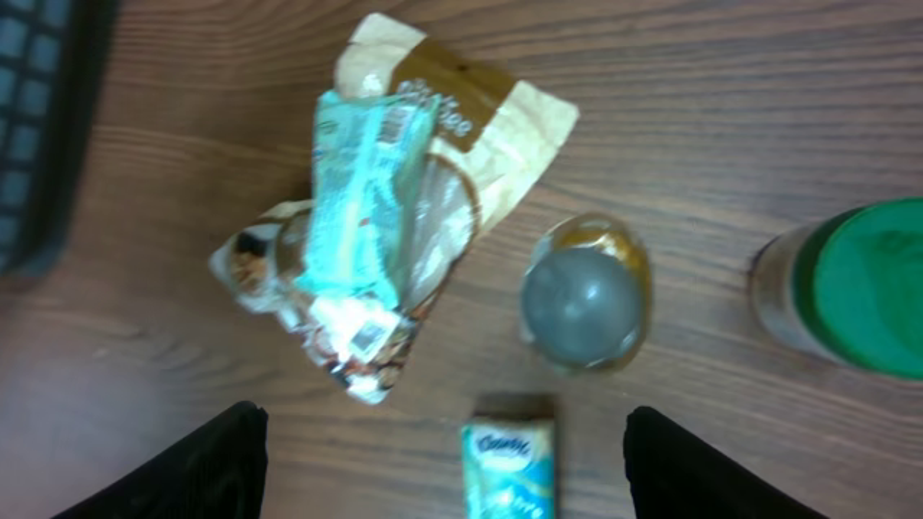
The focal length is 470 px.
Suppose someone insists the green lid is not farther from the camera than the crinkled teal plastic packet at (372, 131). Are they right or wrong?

right

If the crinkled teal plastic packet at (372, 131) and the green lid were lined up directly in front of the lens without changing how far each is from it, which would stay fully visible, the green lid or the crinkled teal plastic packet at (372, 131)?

the green lid

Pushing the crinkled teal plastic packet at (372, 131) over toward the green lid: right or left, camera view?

right

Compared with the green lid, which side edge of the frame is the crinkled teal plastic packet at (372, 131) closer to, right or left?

left

